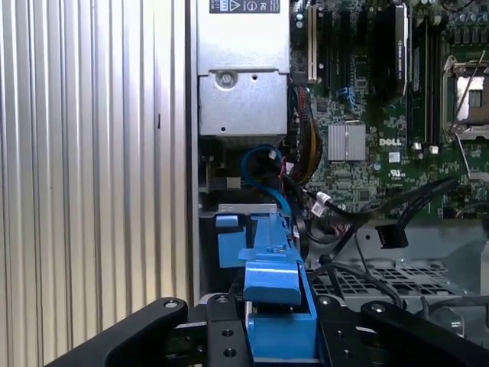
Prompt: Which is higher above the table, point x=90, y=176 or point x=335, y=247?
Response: It's point x=335, y=247.

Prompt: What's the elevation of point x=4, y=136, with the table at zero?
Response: It's 0.0 cm up.

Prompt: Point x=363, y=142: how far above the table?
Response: It's 2.8 cm up.

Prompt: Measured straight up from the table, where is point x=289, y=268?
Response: Its height is 26.9 cm.

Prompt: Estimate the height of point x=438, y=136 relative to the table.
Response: It's 2.9 cm up.

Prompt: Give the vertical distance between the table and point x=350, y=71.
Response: It's 2.1 cm up.

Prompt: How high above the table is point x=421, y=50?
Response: Its height is 3.5 cm.

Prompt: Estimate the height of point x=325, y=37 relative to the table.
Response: It's 2.6 cm up.

